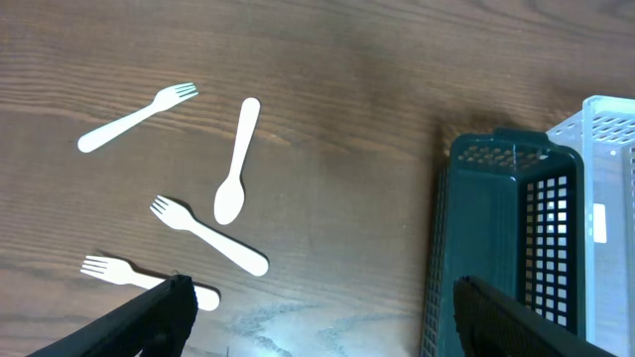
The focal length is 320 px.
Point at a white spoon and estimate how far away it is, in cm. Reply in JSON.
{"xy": [230, 193], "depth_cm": 38.9}
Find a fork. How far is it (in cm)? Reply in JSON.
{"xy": [177, 93], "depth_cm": 41.3}
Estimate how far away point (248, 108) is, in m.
0.410
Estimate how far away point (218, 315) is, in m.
0.366
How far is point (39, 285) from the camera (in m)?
0.372
